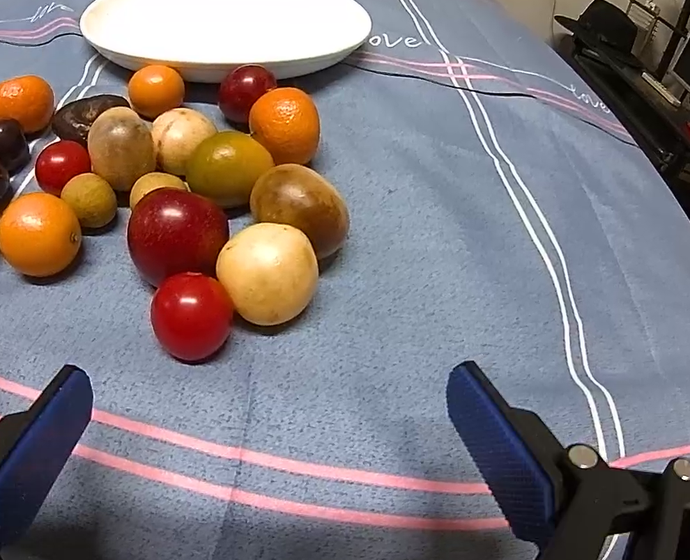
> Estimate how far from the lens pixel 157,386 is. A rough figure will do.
138 mm
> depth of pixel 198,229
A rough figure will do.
153 mm
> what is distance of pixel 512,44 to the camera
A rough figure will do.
457 mm
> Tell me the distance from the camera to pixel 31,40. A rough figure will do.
284 mm
